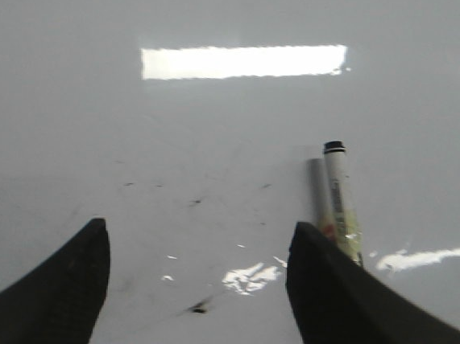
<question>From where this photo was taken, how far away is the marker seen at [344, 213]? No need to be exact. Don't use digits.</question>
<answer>eleven inches</answer>
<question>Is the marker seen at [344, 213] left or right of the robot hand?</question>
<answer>right</answer>
